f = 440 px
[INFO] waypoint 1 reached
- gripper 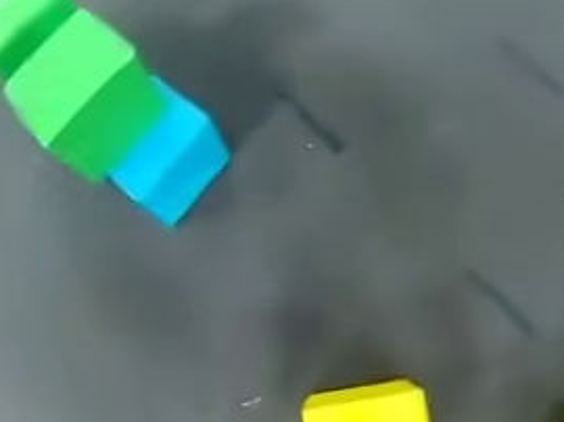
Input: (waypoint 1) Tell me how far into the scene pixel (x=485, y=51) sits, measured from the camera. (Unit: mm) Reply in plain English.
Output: The depth is 154 millimeters.
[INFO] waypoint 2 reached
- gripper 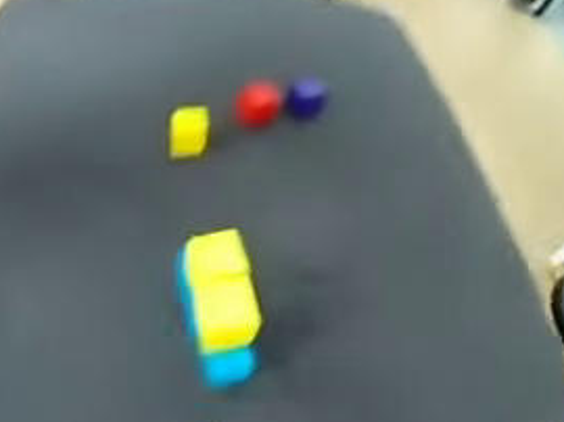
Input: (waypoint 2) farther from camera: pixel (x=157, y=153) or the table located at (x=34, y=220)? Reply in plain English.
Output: It would be pixel (x=157, y=153).
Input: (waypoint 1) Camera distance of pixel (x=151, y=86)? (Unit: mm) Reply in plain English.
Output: 112 millimeters or so.
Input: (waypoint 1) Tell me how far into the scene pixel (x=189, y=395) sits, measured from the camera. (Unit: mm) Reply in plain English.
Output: Depth: 131 millimeters.
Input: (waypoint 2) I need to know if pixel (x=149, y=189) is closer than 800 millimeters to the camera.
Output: yes
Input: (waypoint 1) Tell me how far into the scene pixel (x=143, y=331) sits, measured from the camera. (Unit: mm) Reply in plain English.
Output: That's 139 millimeters.
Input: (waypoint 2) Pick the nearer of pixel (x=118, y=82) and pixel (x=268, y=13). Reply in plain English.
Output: Pixel (x=118, y=82) is the nearer one.
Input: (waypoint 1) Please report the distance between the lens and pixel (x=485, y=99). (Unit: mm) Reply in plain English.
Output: 148 millimeters from the camera.
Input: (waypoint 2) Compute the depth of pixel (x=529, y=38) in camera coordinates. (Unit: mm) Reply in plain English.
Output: Roughly 3060 millimeters from the viewpoint.
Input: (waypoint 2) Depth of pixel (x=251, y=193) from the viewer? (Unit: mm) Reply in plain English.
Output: That's 418 millimeters.
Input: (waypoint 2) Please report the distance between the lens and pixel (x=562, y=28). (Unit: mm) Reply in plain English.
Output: 3201 millimeters, roughly.
